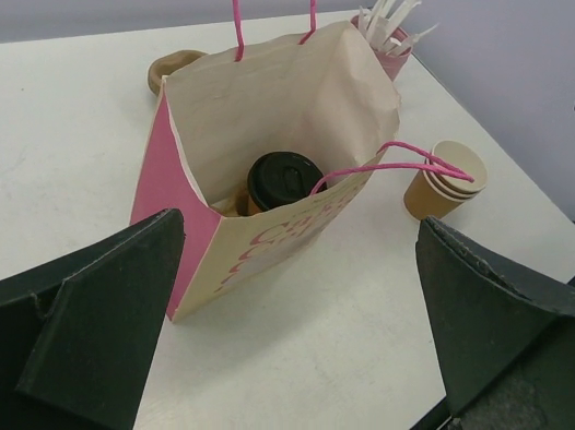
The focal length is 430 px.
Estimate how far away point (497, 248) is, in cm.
67.3
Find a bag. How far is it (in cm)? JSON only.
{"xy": [311, 94], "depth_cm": 46.3}
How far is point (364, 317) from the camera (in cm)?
53.1
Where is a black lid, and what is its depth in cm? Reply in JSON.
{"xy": [282, 178], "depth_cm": 46.6}
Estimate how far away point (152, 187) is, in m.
0.336
